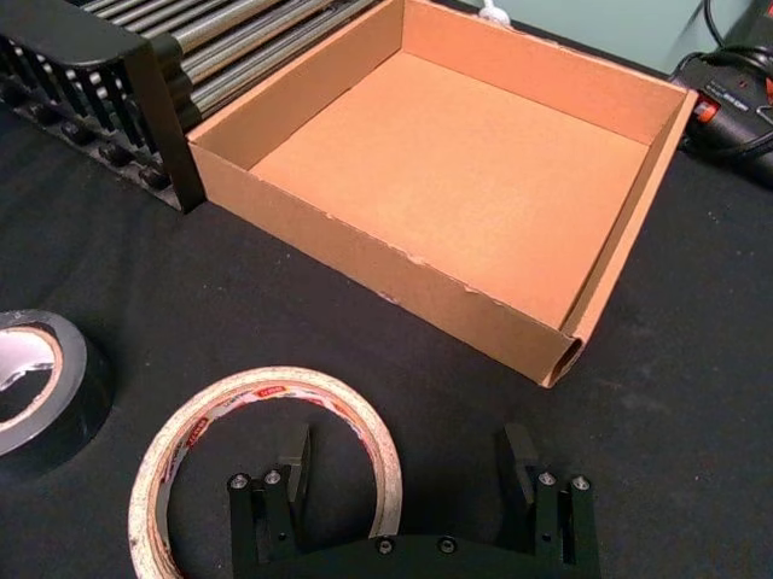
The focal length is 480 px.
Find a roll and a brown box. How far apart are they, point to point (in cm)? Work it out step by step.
Roll: pixel (65, 415), depth ≈ 16.3 cm
Brown box: pixel (465, 163), depth ≈ 28.0 cm
Offset across the image ≈ 19.7 cm
Depth offset = 28.0 − 16.3 = 11.7 cm
Straight-line distance = √(offset across the image² + depth offset²) = √(19.7² + 11.7²) = 22.9 cm
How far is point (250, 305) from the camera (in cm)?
21.8
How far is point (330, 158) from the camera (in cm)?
27.8
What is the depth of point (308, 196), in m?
0.259
